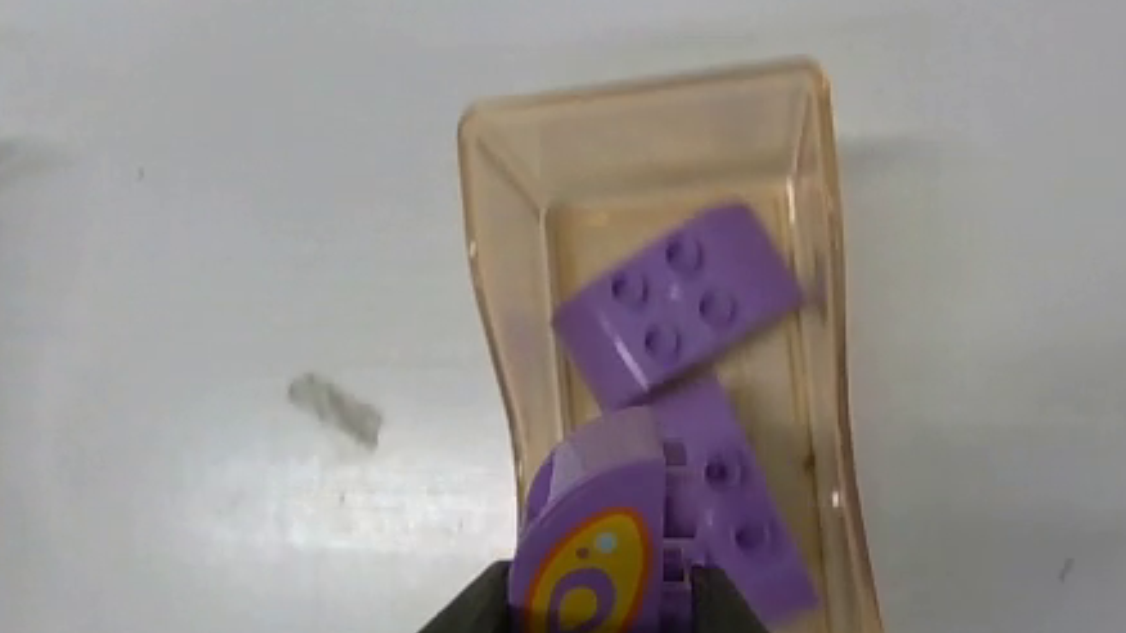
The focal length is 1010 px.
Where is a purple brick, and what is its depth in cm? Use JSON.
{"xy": [710, 284], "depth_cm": 25.4}
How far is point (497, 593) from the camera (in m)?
0.127
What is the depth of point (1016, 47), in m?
0.268
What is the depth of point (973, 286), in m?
0.268
